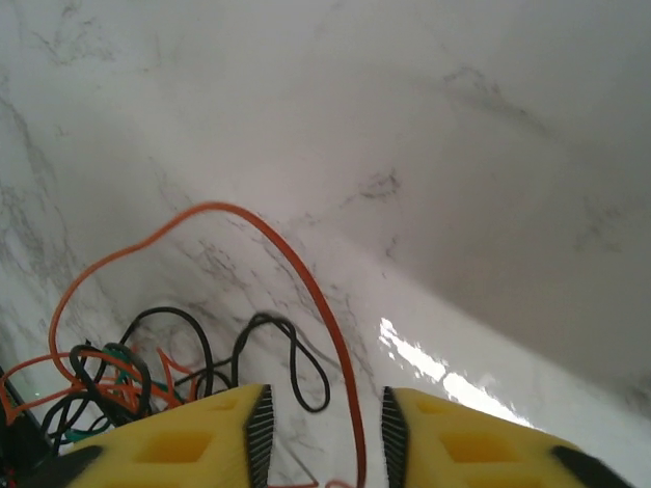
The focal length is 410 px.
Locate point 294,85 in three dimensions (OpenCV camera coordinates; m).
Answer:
(-0.010, -0.053, 0.138)

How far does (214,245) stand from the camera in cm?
17.0

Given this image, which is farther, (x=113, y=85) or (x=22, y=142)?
(x=22, y=142)

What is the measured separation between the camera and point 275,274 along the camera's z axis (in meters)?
0.153

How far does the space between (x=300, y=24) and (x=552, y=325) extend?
11.8 cm

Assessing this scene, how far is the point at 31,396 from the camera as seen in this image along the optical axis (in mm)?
301

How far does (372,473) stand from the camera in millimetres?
141

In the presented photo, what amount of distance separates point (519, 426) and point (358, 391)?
0.245 feet

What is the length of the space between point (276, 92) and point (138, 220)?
0.100 metres

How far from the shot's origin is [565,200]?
99 mm

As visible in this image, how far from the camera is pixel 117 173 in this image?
20.2 cm

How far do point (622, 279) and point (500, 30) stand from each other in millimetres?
67

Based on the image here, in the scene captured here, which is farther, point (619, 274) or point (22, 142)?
point (22, 142)

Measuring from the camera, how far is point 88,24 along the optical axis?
200 mm

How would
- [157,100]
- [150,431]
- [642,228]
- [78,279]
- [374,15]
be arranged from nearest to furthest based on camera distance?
[150,431]
[642,228]
[374,15]
[157,100]
[78,279]

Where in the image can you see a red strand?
(312, 286)

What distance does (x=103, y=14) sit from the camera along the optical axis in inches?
7.55

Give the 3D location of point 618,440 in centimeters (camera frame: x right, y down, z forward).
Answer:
(7.2, 4.8, 9.9)
